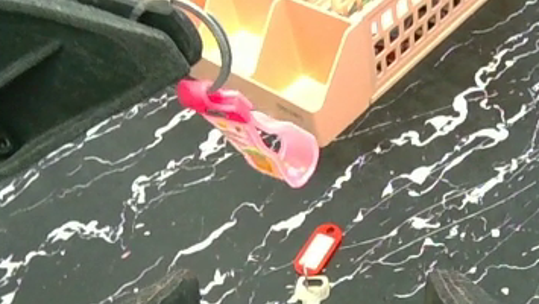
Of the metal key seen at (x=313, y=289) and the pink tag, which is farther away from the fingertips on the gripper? the metal key
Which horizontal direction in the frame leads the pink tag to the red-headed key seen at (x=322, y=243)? right
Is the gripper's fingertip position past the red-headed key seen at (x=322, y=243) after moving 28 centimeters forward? yes
